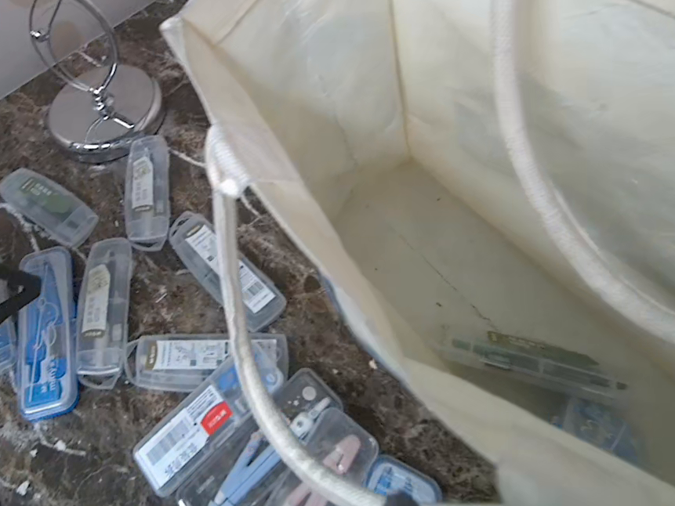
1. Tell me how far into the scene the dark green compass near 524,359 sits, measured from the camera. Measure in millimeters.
435 mm from the camera.
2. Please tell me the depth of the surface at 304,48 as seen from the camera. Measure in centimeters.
It's 32 cm away.
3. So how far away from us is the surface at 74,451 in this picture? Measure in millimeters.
Roughly 397 mm from the viewpoint.
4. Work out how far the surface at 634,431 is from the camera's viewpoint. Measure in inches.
Looks like 17 in.
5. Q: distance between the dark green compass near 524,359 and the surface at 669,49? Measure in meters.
It's about 0.23 m.
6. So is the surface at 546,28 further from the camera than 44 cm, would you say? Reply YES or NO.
NO
